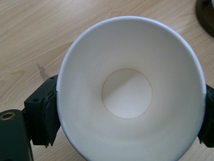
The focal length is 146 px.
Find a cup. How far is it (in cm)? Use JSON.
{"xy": [131, 93], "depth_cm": 13.4}
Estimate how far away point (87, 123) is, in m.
0.092
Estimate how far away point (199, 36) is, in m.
0.198
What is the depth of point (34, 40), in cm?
19.4
